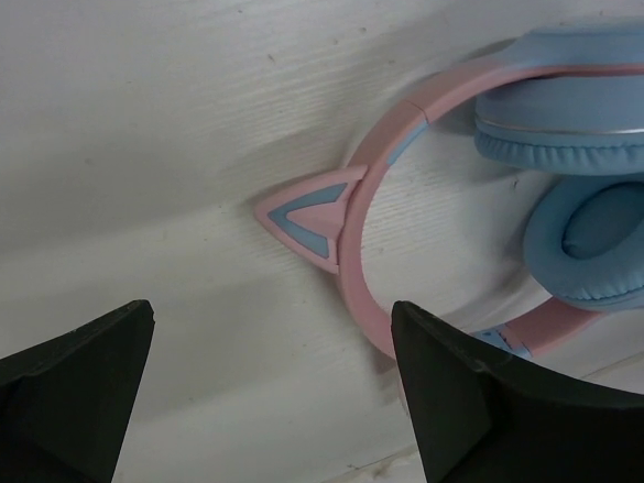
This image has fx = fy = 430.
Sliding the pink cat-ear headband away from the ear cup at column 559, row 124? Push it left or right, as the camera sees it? Left
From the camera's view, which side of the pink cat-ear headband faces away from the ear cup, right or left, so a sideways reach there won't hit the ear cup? Left
